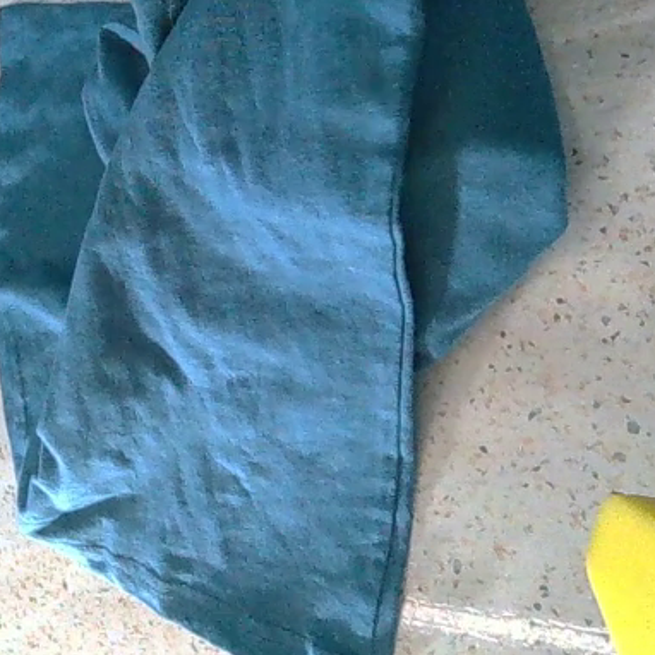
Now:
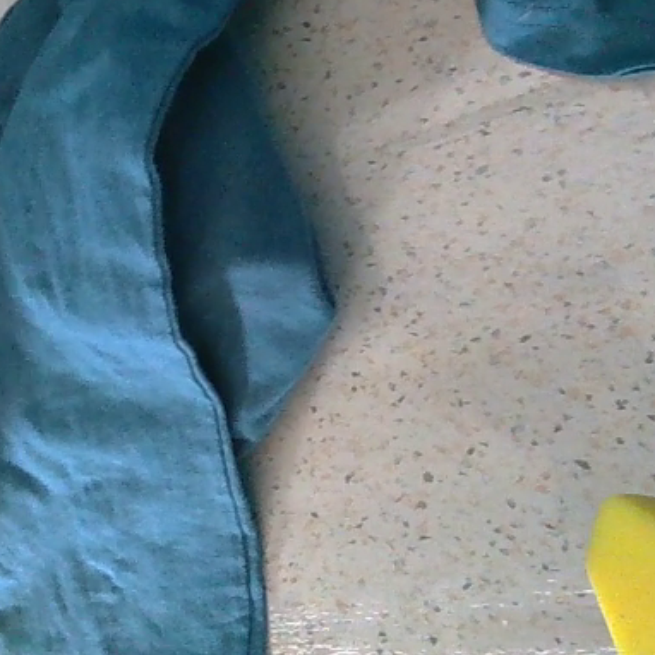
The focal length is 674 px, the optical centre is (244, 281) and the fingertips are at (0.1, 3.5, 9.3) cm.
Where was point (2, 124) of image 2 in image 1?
out of view
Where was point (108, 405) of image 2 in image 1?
[273, 297]
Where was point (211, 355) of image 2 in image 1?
[414, 253]
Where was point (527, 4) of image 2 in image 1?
out of view
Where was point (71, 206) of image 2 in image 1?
[278, 60]
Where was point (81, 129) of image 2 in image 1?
out of view
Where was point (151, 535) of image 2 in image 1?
[295, 443]
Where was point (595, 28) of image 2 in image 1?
out of view
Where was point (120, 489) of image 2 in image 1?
[270, 389]
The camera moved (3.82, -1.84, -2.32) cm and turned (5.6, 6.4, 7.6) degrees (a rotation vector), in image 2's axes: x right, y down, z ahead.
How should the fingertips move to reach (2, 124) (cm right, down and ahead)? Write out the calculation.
Same point in image 1: out of view, so can't triangulate
Estimated depth ~ 24.2 cm
Right of the camera = (x - centre x) * depth / focal length = (2 - 244) * 24.2 / 674 = -8.7 cm
Down from the camera = (y - centre y) * depth / focal length = (124 - 281) * 24.2 / 674 = -5.6 cm
Offset = (right, down, depth) - fingertips = (-8.7, -5.6, 24.2) - (0.1, 3.5, 9.3) = (-8.8, -9.1, 14.9) cm
Between the fingers? no
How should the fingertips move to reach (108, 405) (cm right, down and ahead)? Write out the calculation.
Same point in image 1: (273, 297)
Lens distortion: small
With the camera's turn undone = (273, 297) rotated by (-5.6, -6.4, -7.6) degrees = (204, 364)
Shift in x = 204 - 108 = 96 px
Pixels from centre = 204 - 244 = -40 px
Depth = (focal length * move right - pixels from centre * move ahead) / shift = (674 * 3.82 - (-40) * (-2.32)) / 96 = (2574.68 - 92.8) / 96 = 2481.88 / 96 = 25.9 cm
Right of the camera = (x - centre x) * depth / focal length = (108 - 244) * 25.9 / 674 = -5.2 cm
Down from the camera = (y - centre y) * depth / focal length = (405 - 281) * 25.9 / 674 = 4.8 cm
Offset = (right, down, depth) - fingertips = (-5.2, 4.8, 25.9) - (0.1, 3.5, 9.3) = (-5.3, 1.3, 16.6) cm
Between the fingers? no
